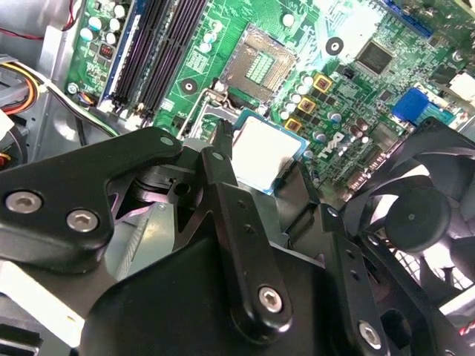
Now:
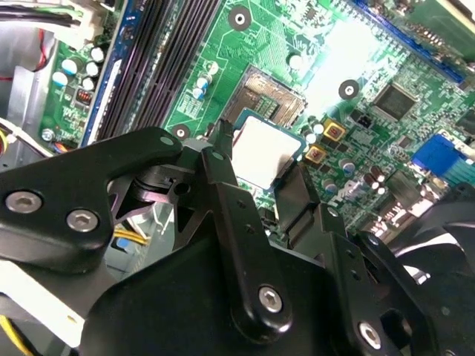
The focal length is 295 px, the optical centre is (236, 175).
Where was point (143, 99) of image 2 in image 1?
[157, 54]
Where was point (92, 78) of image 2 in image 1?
[114, 33]
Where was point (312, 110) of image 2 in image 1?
[303, 65]
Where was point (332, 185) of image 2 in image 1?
[322, 135]
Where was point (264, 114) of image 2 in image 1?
[262, 69]
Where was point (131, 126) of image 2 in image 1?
[146, 80]
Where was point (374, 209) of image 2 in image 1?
[360, 160]
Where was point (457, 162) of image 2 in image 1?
[428, 107]
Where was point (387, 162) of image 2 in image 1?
[370, 114]
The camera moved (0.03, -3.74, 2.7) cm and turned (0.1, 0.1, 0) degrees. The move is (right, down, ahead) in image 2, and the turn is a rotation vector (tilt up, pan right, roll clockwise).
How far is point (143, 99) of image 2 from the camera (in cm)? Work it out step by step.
Match in image 1: (157, 54)
Lens distortion: small
Corrected for the turn = (157, 54) rotated by (-0.1, -0.1, 0) degrees = (157, 55)
Disparity in y = 55 − 99 = -44 px
Pixels from centre = 55 − 175 = -120 px
Depth = (focal length × move down − pixels from centre × move ahead) / disparity = (295 × (-3.74) − (-120) × 2.7) / (-44) = (-1103.3 − (-324)) / (-44) = -779.3 / (-44) = 17.7 cm
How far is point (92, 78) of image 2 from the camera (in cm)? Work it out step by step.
Match in image 1: (114, 33)
Lens distortion: small
Corrected for the turn = (114, 33) rotated by (-0.1, -0.1, 0) degrees = (113, 34)
Disparity in y = 34 − 78 = -44 px
Pixels from centre = 34 − 175 = -141 px
Depth = (focal length × move down − pixels from centre × move ahead) / disparity = (295 × (-3.74) − (-141) × 2.7) / (-44) = (-1103.3 − (-380.7)) / (-44) = -722.6 / (-44) = 16.4 cm
